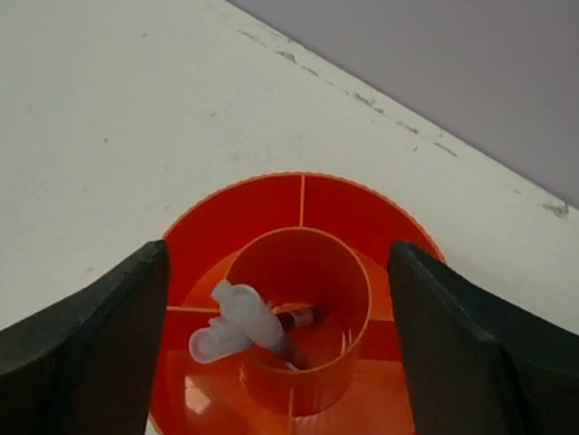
Relative to the camera, point x=70, y=67 sits at a depth of 44.7 cm.
Relative to the camera, the organizer seen at x=249, y=427 sits at a depth of 28.0 cm.
Relative to the camera, point x=38, y=138 sits at a depth of 41.6 cm.
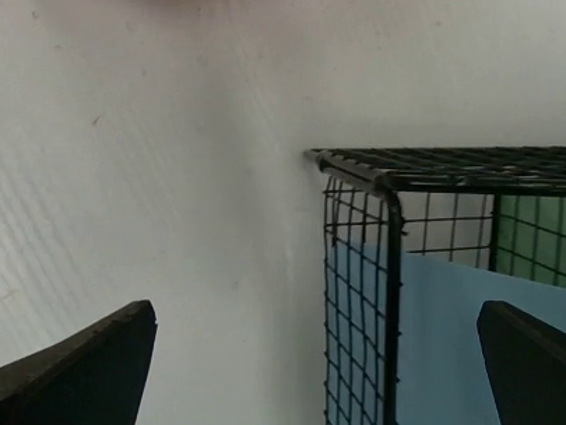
Relative to the camera, point x=301, y=234 sits at a depth of 24.8 cm.
Relative to the camera, point x=125, y=298 sits at a depth of 24.0 cm.
Relative to the camera, point x=376, y=188 sits at a depth of 13.9 cm.
